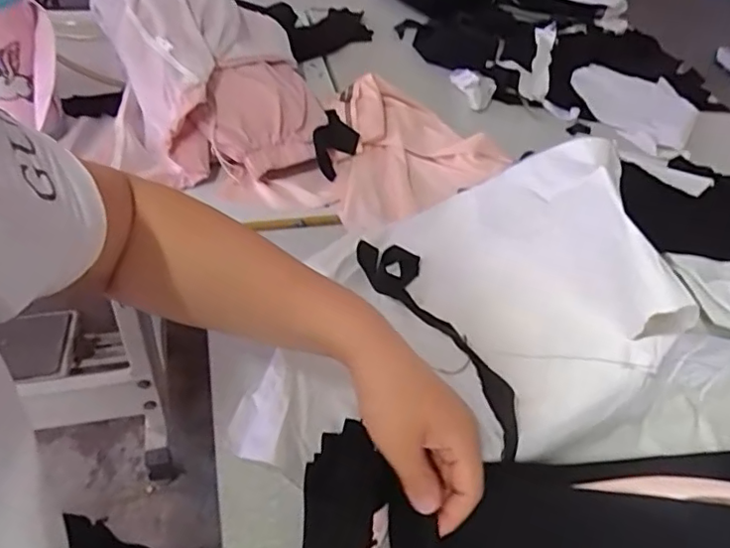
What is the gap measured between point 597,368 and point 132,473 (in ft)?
3.425

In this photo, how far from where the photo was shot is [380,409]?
0.375 metres

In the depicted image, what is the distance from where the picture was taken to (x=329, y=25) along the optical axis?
3.316 ft

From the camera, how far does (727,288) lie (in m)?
0.484

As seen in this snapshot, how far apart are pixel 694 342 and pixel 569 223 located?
130 millimetres

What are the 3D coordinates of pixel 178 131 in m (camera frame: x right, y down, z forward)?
(-0.194, -0.147, 0.610)

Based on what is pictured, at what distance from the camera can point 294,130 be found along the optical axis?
0.679m

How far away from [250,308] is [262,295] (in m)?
0.013

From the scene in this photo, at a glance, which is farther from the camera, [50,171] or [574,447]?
[574,447]

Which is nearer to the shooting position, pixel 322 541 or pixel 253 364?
pixel 322 541

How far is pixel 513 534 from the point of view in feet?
1.285

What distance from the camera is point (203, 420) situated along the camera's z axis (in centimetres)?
138.5

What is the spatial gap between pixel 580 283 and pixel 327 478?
9.66 inches

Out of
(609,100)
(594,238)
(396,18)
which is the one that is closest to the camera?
(594,238)

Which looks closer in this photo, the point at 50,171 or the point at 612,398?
the point at 50,171

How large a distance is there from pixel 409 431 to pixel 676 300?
0.698ft

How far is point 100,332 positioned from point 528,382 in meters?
1.194

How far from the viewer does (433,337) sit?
50.6 centimetres

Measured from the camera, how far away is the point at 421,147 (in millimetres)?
755

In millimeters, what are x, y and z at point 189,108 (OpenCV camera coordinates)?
(-182, -171, 611)

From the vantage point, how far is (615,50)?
0.956m

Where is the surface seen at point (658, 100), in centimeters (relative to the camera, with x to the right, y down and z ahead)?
(44.2, -26.1, 88.8)

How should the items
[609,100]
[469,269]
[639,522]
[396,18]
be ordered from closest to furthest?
[639,522]
[469,269]
[609,100]
[396,18]
